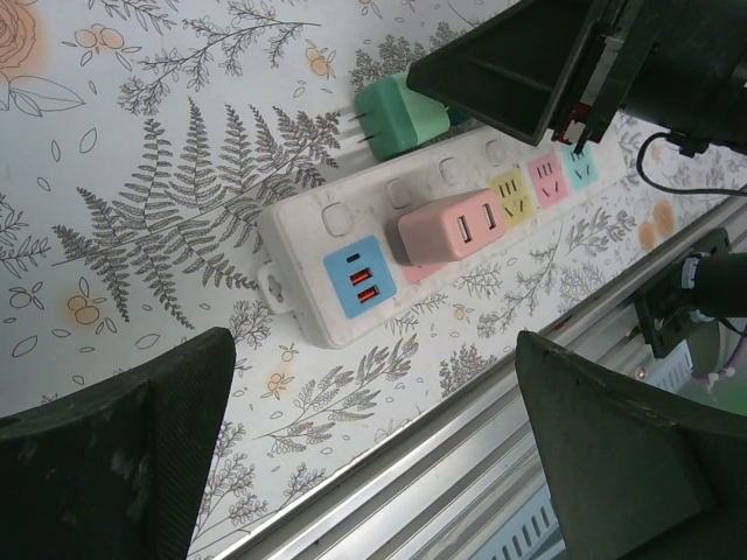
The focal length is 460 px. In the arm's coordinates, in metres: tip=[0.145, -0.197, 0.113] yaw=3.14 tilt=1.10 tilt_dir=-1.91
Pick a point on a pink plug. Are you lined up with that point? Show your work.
Pink plug: pixel (447, 230)
Spot straight below the gripper: (266, 339)
Gap right in the picture ≈ 0.055 m
Gap up in the picture ≈ 0.048 m
Picture right, in the arm's axes = (cos(yaw), sin(yaw)) = (cos(3.14), sin(3.14)) = (-1.000, 0.002)
Picture up, in the arm's axes = (-sin(yaw), cos(yaw)) = (-0.002, -1.000)
Move = gap right × picture right + gap up × picture up = 0.055 × (-1.000, 0.002) + 0.048 × (-0.002, -1.000) = (-0.055, -0.048) m
Goal = tip + move = (0.145, -0.197) + (-0.055, -0.048) = (0.090, -0.245) m
Length of the move = √((-0.055)² + (-0.048)²) = 0.073 m
Lined up (within 0.02 m)? 0.073 ≥ 0.02, so no
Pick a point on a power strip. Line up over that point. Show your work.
Power strip: pixel (318, 226)
Spot straight below the gripper: (266, 339)
Gap right in the picture ≈ 0.013 m
Gap up in the picture ≈ 0.054 m
Picture right, in the arm's axes = (cos(yaw), sin(yaw)) = (cos(3.14), sin(3.14)) = (-1.000, 0.002)
Picture up, in the arm's axes = (-sin(yaw), cos(yaw)) = (-0.002, -1.000)
Move = gap right × picture right + gap up × picture up = 0.013 × (-1.000, 0.002) + 0.054 × (-0.002, -1.000) = (-0.013, -0.054) m
Goal = tip + move = (0.145, -0.197) + (-0.013, -0.054) = (0.132, -0.251) m
Length of the move = √((-0.013)² + (-0.054)²) = 0.056 m
Lined up before the move (within 0.02 m)? 0.056 ≥ 0.02, so no
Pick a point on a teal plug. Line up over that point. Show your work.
Teal plug: pixel (398, 117)
Spot straight below the gripper: (266, 339)
Gap right in the picture ≈ 0.062 m
Gap up in the picture ≈ 0.123 m
Picture right, in the arm's axes = (cos(yaw), sin(yaw)) = (cos(3.14), sin(3.14)) = (-1.000, 0.002)
Picture up, in the arm's axes = (-sin(yaw), cos(yaw)) = (-0.002, -1.000)
Move = gap right × picture right + gap up × picture up = 0.062 × (-1.000, 0.002) + 0.123 × (-0.002, -1.000) = (-0.062, -0.123) m
Goal = tip + move = (0.145, -0.197) + (-0.062, -0.123) = (0.083, -0.320) m
Length of the move = √((-0.062)² + (-0.123)²) = 0.138 m
Lined up before the move (within 0.02 m)? 0.138 ≥ 0.02, so no
